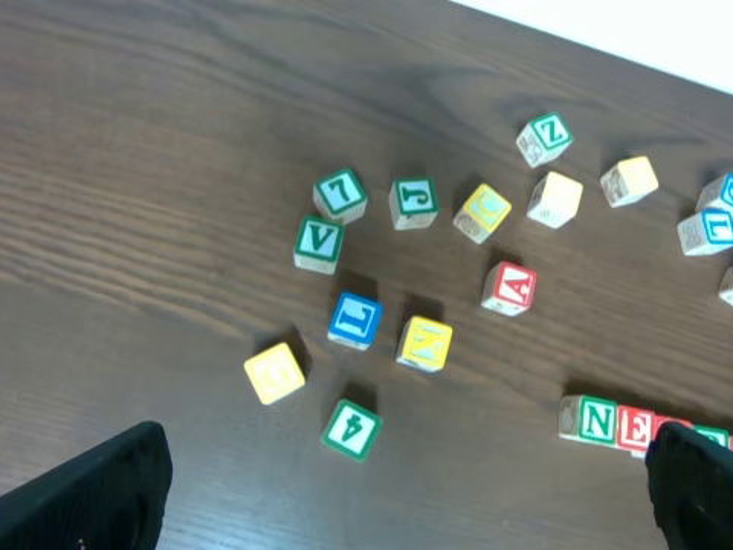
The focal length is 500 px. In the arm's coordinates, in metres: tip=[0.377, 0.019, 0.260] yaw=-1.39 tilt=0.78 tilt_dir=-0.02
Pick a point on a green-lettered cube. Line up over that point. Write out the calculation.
Green-lettered cube: at (351, 428)
Going straight down, the gripper lands at: (330, 435)
Offset right in the image ≈ 0.014 m
Offset up in the image ≈ 0.004 m
Image right, in the arm's axes = (cos(yaw), sin(yaw)) = (cos(-1.39), sin(-1.39)) = (0.180, -0.984)
Image up, in the arm's axes = (-sin(yaw), cos(yaw)) = (0.984, 0.180)
Move = offset right × image right + offset up × image up = 0.014 × (0.180, -0.984) + 0.004 × (0.984, 0.180) = (0.006, -0.013) m
Goal = tip + move = (0.377, 0.019) + (0.006, -0.013) = (0.383, 0.006) m
Distance to move = √(0.006² + (-0.013)²) = 0.014 m
Lined up to begin with (within 0.02 m)? 0.014 < 0.02, so yes
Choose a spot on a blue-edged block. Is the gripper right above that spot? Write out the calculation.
Blue-edged block: at (356, 320)
Going straight down, the gripper lands at: (330, 435)
Offset right in the image ≈ 0.014 m
Offset up in the image ≈ 0.075 m
Image right, in the arm's axes = (cos(yaw), sin(yaw)) = (cos(-1.39), sin(-1.39)) = (0.180, -0.984)
Image up, in the arm's axes = (-sin(yaw), cos(yaw)) = (0.984, 0.180)
Move = offset right × image right + offset up × image up = 0.014 × (0.180, -0.984) + 0.075 × (0.984, 0.180) = (0.076, 0.000) m
Goal = tip + move = (0.377, 0.019) + (0.076, 0.000) = (0.453, 0.019) m
Distance to move = √(0.076² + 0.000²) = 0.076 m
Lined up (within 0.02 m)? 0.076 ≥ 0.02, so no
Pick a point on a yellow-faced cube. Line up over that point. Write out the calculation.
Yellow-faced cube: at (274, 373)
Going straight down, the gripper lands at: (330, 435)
Offset right in the image ≈ -0.039 m
Offset up in the image ≈ 0.038 m
Image right, in the arm's axes = (cos(yaw), sin(yaw)) = (cos(-1.39), sin(-1.39)) = (0.180, -0.984)
Image up, in the arm's axes = (-sin(yaw), cos(yaw)) = (0.984, 0.180)
Move = offset right × image right + offset up × image up = -0.039 × (0.180, -0.984) + 0.038 × (0.984, 0.180) = (0.030, 0.045) m
Goal = tip + move = (0.377, 0.019) + (0.030, 0.045) = (0.407, 0.064) m
Distance to move = √(0.030² + 0.045²) = 0.054 m
Lined up to begin with (within 0.02 m)? 0.054 ≥ 0.02, so no
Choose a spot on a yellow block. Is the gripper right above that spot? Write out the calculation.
Yellow block: at (487, 207)
Going straight down, the gripper lands at: (330, 435)
Offset right in the image ≈ 0.109 m
Offset up in the image ≈ 0.167 m
Image right, in the arm's axes = (cos(yaw), sin(yaw)) = (cos(-1.39), sin(-1.39)) = (0.180, -0.984)
Image up, in the arm's axes = (-sin(yaw), cos(yaw)) = (0.984, 0.180)
Move = offset right × image right + offset up × image up = 0.109 × (0.180, -0.984) + 0.167 × (0.984, 0.180) = (0.184, -0.077) m
Goal = tip + move = (0.377, 0.019) + (0.184, -0.077) = (0.561, -0.058) m
Distance to move = √(0.184² + (-0.077)²) = 0.199 m
Lined up (within 0.02 m)? 0.199 ≥ 0.02, so no
